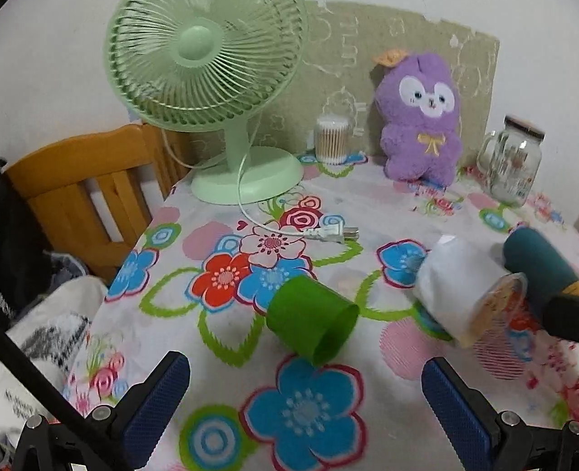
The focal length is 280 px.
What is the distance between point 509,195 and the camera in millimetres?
349

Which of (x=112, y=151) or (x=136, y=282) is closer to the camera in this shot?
(x=136, y=282)

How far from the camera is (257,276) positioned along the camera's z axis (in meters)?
0.263

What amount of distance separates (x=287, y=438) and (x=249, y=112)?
12.26 inches

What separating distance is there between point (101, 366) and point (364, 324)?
0.236m

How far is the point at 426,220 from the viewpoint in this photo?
324 mm

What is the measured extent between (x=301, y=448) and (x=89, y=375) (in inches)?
7.65

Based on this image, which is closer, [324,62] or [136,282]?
[136,282]

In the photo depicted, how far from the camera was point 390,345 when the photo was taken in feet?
0.640

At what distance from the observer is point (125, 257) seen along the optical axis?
2.129 ft

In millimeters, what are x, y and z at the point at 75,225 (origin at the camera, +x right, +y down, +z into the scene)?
(-573, -49, 588)

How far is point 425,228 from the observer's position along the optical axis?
31.2cm

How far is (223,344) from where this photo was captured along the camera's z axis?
0.680 ft

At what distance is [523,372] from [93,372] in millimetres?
381

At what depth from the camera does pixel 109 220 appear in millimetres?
600

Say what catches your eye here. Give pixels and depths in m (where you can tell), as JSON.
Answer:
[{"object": "cotton-swab pot", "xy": [331, 140], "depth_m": 0.436}, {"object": "glass jar", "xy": [511, 165]}, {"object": "green cup", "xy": [311, 320], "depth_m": 0.168}, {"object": "green fan", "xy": [211, 71], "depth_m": 0.234}, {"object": "wooden chair", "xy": [88, 185], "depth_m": 0.536}, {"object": "white cup", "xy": [465, 292], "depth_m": 0.164}]

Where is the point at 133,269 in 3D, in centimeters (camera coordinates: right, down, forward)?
(-18.0, 3.3, 28.4)

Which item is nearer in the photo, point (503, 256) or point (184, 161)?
point (503, 256)
